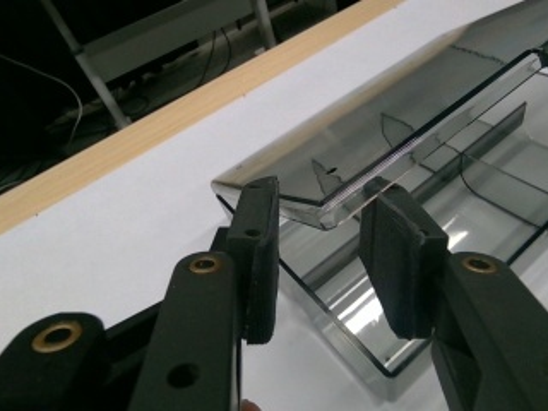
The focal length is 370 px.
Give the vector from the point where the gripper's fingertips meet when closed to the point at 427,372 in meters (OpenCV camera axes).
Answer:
(0.049, 0.063, 0.041)

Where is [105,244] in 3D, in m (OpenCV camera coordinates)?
(-0.114, 0.026, 0.259)

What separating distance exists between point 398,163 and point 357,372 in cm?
10.7

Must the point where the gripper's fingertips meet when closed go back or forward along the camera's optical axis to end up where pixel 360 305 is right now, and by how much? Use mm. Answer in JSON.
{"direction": "forward", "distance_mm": 69}

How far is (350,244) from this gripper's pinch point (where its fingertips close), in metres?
0.096

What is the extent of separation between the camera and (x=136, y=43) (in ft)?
4.796

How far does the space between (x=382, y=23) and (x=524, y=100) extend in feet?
0.692

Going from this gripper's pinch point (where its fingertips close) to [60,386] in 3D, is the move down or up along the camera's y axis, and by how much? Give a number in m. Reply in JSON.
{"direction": "down", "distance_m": 0.016}

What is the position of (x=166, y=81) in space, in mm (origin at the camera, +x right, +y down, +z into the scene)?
(-541, -631, 1918)

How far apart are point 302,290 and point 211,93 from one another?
0.318 metres

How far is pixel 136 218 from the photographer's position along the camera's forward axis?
0.269 meters

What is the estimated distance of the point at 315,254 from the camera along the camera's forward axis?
0.683ft

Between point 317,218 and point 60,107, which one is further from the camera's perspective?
point 60,107

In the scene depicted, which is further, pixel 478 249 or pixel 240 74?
pixel 240 74

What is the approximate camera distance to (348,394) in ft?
0.514

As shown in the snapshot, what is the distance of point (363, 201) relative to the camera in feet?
0.311

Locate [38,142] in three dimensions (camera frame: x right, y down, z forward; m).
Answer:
(-0.850, -0.226, 1.387)

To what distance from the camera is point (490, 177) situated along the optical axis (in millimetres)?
213

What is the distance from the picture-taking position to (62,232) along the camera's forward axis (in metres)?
0.278

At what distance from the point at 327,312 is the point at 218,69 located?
75.54 inches

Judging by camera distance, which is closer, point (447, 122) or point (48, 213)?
point (447, 122)

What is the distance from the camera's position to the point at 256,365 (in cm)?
17.6

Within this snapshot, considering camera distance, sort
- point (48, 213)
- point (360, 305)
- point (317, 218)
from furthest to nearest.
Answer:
point (48, 213)
point (360, 305)
point (317, 218)

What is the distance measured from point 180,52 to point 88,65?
2.457ft

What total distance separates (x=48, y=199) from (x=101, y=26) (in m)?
1.647

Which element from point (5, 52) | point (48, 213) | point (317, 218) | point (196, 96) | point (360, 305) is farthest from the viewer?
point (5, 52)

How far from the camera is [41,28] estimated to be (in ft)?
4.923
